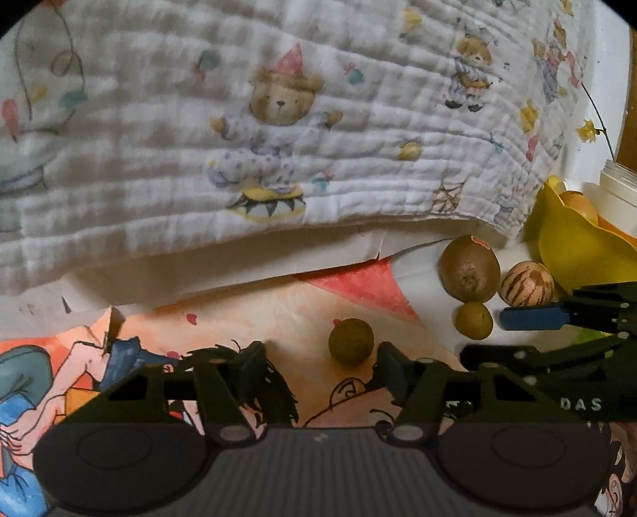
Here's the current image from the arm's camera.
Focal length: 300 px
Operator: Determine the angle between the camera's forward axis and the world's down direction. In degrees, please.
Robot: 51 degrees
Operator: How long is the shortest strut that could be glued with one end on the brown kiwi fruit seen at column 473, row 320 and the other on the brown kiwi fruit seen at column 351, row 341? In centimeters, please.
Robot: 8 cm
